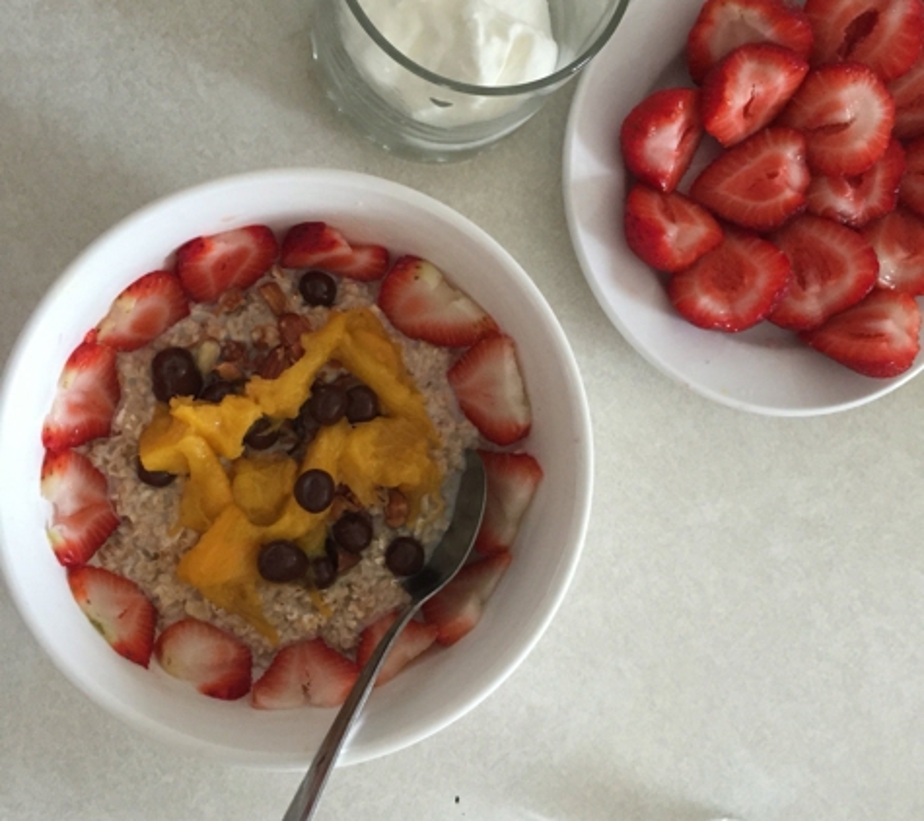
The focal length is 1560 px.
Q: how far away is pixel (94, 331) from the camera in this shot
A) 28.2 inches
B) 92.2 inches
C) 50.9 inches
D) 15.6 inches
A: D)
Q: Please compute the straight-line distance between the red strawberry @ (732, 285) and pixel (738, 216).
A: 0.8 inches
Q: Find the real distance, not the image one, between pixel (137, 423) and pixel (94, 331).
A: 1.1 inches
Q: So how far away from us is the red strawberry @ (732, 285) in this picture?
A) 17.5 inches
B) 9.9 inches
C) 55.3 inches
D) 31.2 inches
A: A)
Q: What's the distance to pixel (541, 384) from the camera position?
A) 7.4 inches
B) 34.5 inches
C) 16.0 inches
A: C)
